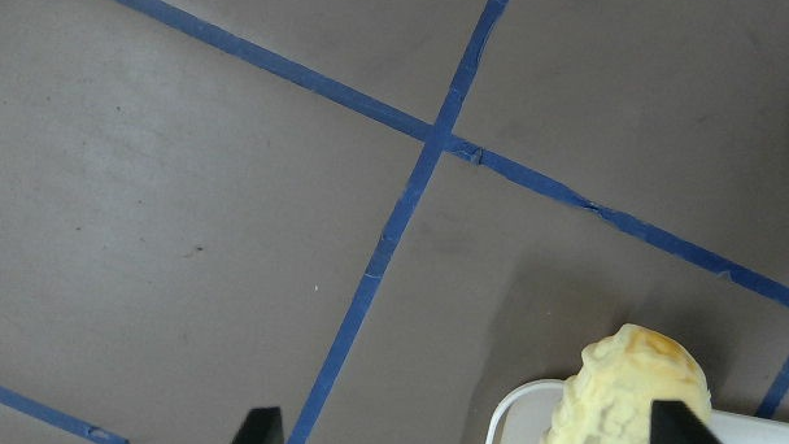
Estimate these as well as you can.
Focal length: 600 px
Operator: How far the fingers are from the bread at (624,432)?
Robot: It's 6.5 inches.
